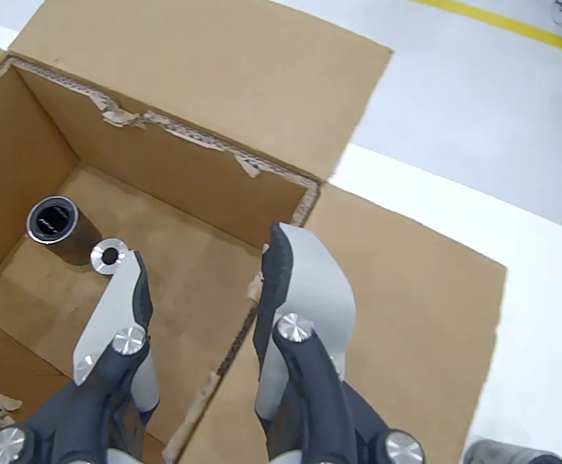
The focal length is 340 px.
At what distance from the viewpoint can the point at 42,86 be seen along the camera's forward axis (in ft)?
0.906

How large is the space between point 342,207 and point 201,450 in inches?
6.45

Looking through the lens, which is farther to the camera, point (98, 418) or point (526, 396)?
point (526, 396)

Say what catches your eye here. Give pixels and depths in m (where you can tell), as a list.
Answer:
- ring [108, 255]
- box [216, 41]: 0.262 m
- dark cylinder [51, 225]: 0.312 m
- tabletop [543, 318]: 0.383 m

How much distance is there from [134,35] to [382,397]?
1.027ft

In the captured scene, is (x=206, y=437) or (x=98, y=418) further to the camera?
(x=206, y=437)

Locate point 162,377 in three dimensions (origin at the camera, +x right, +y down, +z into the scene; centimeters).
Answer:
(-11.5, 14.2, 30.7)

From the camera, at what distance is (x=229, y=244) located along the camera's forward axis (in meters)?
0.370

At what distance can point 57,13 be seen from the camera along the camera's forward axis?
272 mm

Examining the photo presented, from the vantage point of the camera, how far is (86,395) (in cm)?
6.6

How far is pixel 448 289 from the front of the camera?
0.692ft

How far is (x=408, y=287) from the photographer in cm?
20.9

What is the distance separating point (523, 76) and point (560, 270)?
133.5 cm

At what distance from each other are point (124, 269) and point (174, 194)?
26.3 cm

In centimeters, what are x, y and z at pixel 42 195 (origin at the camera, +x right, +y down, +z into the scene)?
(-28.1, -4.5, 35.8)

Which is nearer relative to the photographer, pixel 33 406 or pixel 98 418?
pixel 98 418

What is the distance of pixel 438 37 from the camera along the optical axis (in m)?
1.460

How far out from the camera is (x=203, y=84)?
251mm
